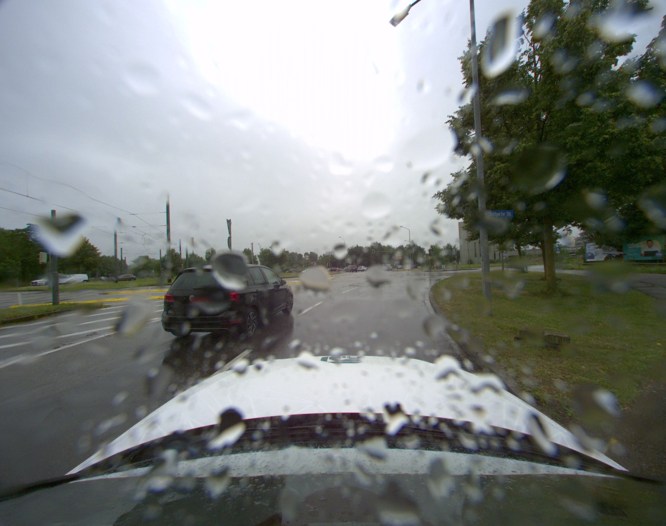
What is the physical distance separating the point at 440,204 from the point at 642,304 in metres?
8.78

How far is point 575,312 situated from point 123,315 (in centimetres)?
1335

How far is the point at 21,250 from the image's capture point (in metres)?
56.4

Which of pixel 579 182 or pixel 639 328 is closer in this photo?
pixel 639 328

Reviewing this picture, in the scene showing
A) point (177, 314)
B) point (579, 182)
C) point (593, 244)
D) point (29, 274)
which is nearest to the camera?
point (177, 314)

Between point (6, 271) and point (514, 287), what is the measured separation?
7960cm

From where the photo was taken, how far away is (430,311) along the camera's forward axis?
302 inches

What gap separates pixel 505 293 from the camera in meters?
10.8

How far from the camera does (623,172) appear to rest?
22.7 ft

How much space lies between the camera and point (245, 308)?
15.5 feet

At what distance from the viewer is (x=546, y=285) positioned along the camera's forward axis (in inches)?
394

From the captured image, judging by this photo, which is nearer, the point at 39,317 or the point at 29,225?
the point at 39,317

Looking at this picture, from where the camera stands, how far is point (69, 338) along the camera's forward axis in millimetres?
5378

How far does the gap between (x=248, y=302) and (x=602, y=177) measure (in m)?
12.2

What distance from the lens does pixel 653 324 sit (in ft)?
16.7

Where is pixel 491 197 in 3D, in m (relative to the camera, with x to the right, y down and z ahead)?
(6.27, -2.58, 10.16)

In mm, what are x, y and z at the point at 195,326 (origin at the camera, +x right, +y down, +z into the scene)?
(-2510, 1133, 4398)

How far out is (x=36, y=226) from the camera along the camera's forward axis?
5561 cm

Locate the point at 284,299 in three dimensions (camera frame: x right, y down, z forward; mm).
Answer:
(-1639, 1158, 7613)

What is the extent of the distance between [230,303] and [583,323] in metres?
7.58

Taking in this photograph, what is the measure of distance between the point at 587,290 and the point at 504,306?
6540mm

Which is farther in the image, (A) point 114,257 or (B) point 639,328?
(A) point 114,257

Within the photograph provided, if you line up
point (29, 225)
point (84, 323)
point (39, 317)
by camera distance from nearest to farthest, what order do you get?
point (84, 323)
point (39, 317)
point (29, 225)
